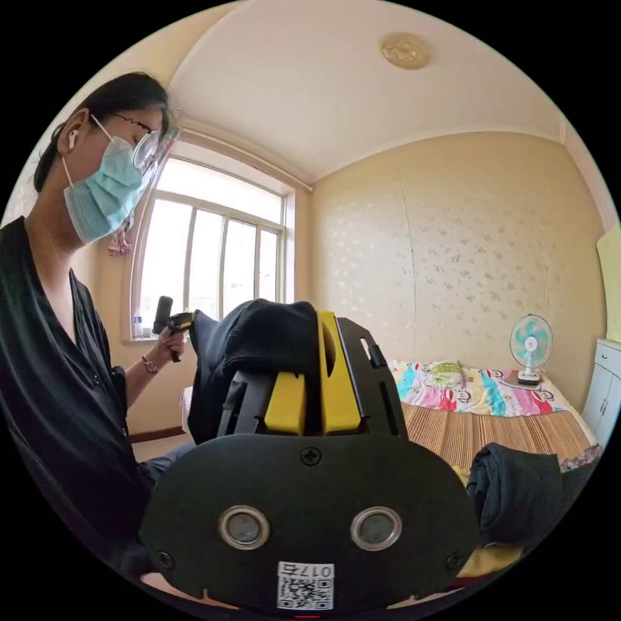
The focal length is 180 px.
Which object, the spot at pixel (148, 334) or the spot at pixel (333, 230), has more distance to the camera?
the spot at pixel (333, 230)
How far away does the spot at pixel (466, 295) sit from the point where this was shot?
approx. 125 centimeters
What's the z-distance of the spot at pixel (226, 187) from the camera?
approx. 181 centimeters
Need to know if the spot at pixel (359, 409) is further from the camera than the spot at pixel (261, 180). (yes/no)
no
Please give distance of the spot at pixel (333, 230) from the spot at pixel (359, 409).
approx. 243 centimeters
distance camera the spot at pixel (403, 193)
approx. 151 centimeters
